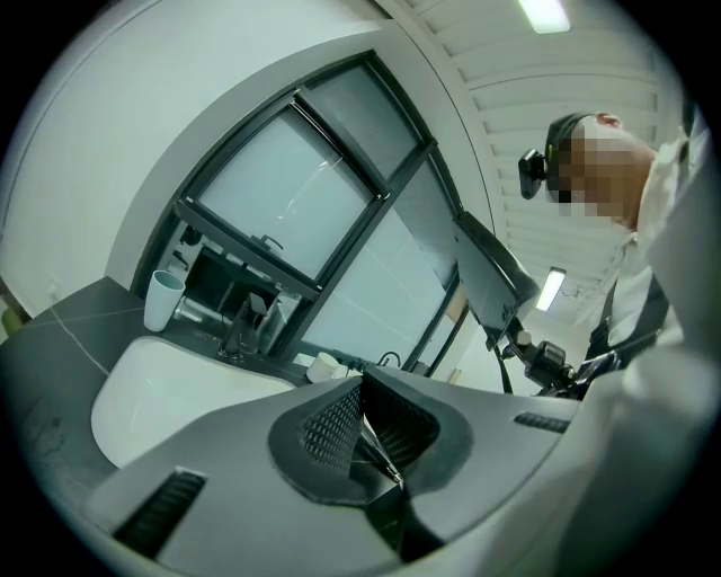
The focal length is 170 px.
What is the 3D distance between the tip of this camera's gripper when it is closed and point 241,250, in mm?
875

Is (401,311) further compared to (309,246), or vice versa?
(401,311)

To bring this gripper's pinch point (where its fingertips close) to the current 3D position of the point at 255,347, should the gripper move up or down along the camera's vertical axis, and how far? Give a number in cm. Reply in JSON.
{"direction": "down", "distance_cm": 7.5}

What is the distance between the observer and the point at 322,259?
1056 millimetres

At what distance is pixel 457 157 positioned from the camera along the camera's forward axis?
122.3 centimetres

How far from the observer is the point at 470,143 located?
1039mm

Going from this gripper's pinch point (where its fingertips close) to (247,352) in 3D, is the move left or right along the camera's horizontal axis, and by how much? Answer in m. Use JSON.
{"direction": "left", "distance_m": 0.237}

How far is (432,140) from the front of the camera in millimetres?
1164

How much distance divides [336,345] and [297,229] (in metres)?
0.934

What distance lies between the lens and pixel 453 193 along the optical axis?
1.572 m

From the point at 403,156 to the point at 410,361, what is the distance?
2241 mm

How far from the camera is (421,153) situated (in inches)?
45.27

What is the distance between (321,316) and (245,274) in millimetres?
575

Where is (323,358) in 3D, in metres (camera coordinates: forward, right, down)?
(0.532, -0.124, 0.244)

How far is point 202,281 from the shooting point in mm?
726

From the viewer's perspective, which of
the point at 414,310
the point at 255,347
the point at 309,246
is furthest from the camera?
the point at 414,310

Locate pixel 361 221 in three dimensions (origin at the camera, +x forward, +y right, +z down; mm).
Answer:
(1091, -1, -429)

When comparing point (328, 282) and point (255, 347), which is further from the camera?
point (328, 282)

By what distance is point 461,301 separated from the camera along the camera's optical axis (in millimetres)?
2508

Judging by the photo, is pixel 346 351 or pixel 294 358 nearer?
pixel 294 358

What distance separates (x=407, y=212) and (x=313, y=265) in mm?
917

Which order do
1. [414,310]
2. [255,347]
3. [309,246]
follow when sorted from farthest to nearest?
[414,310]
[309,246]
[255,347]

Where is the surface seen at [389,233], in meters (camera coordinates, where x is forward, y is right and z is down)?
(1.306, 0.223, -0.412)

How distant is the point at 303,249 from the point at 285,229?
15.7 centimetres

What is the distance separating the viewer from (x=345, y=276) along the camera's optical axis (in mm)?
1197

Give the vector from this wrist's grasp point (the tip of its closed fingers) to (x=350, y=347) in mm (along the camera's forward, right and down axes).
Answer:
(1333, -98, 494)

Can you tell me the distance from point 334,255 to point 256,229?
0.484 m
